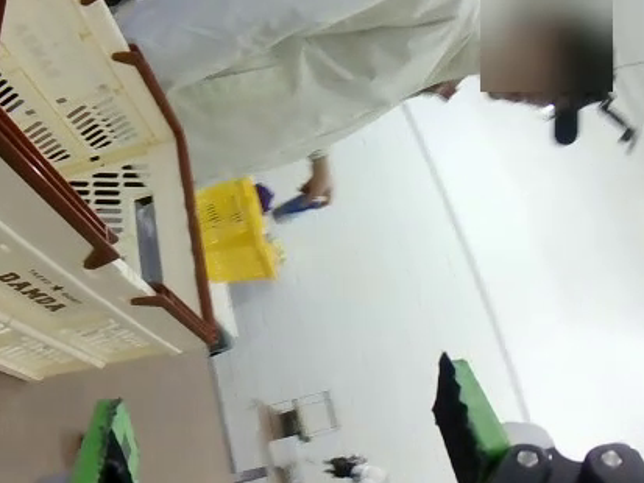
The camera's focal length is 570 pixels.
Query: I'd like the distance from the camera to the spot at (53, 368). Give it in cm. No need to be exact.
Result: ~49 centimetres.
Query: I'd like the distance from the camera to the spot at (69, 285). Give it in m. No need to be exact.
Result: ~0.33 metres.
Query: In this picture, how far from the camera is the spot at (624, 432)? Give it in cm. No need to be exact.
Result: ~418 centimetres.
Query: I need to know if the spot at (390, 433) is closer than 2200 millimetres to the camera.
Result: Nope.
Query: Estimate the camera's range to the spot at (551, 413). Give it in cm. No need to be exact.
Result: ~432 centimetres.
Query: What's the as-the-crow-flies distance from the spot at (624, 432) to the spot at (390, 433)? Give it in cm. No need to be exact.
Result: ~206 centimetres.
